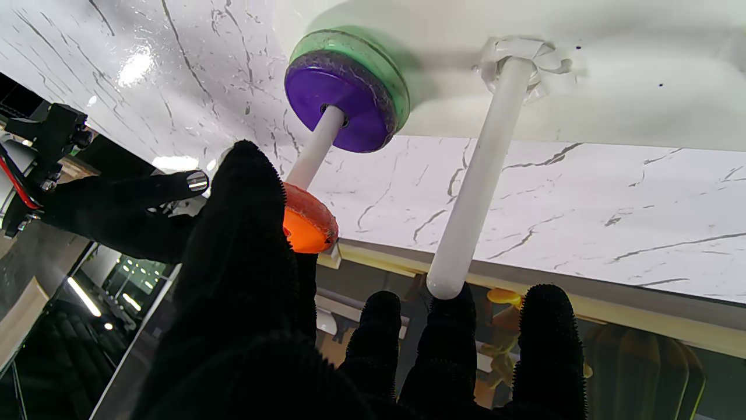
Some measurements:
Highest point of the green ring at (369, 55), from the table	2 inches
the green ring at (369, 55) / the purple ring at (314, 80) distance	1 inch
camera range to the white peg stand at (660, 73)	4 inches
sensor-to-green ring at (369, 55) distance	5 inches
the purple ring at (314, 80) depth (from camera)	5 inches
